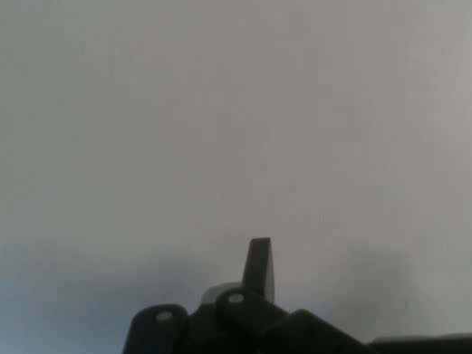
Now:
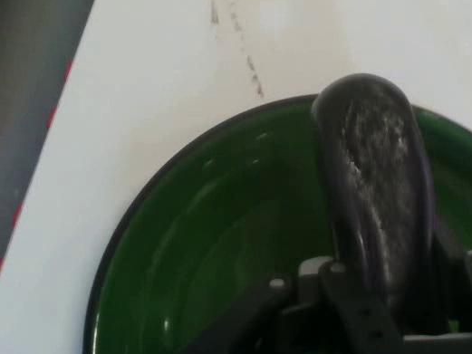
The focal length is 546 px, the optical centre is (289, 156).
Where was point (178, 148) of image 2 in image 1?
out of view
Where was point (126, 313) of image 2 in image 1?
out of view
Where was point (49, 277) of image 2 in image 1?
out of view
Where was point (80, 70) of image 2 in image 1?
out of view
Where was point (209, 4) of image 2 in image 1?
out of view
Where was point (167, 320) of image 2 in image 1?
out of view
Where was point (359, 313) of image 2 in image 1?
on the gripper
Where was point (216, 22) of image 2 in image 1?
out of view
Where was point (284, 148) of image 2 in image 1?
out of view
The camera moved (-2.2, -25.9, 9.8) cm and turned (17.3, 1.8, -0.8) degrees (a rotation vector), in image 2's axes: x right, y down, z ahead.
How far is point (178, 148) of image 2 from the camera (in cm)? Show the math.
Same point in image 1: out of view, so can't triangulate
Depth by eye ~ 29.9 cm
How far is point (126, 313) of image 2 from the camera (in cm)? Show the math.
Same point in image 1: out of view, so can't triangulate
Depth by eye ~ 25.6 cm
